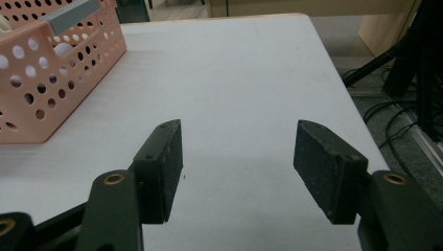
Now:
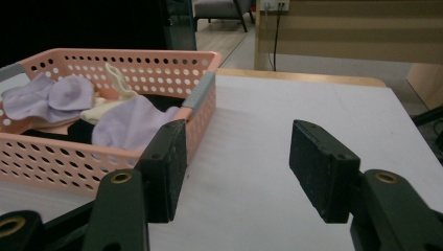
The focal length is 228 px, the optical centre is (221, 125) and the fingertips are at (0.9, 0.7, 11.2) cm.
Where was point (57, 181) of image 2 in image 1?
out of view
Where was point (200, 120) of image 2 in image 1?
[92, 55]
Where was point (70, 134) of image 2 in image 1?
out of view
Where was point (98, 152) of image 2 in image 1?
out of view
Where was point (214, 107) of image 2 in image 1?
[124, 49]
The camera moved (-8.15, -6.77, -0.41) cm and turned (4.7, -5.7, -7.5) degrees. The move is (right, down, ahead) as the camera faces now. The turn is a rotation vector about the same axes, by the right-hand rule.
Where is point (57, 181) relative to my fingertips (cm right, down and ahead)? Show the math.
Same point in image 1: out of view, so can't triangulate
Estimated depth ≈ 22.6 cm
Right of the camera ≈ -16.4 cm
Down from the camera ≈ 5.6 cm
From the fingertips = (right, down, depth) - fingertips = (-16.4, 5.6, 22.6) - (0.9, 0.7, 11.2) = (-17.3, 4.9, 11.4) cm
Between the fingers? no
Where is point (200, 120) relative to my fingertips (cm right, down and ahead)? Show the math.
Same point in image 1: (92, 55)
Lens distortion: small
Corrected for the turn = (92, 55) rotated by (-4.7, 5.7, 7.5) degrees = (131, 64)
Shift in x = 131 - 200 = -69 px
Pixels from centre = 131 - 221 = -90 px
Depth = (focal length · move right - pixels from centre · move ahead) / shift = (228 · (-8.15) - (-90) · (-0.41)) / (-69) = (-1858.2 - 36.9) / (-69) = -1895.1 / (-69) = 27.5 cm
Right of the camera = (x - centre x) · depth / focal length = (200 - 221) · 27.5 / 228 = -2.5 cm
Down from the camera = (y - centre y) · depth / focal length = (120 - 125) · 27.5 / 228 = -0.6 cm
From the fingertips = (right, down, depth) - fingertips = (-2.5, -0.6, 27.5) - (0.9, 0.7, 11.2) = (-3.4, -1.3, 16.3) cm
Between the fingers? no
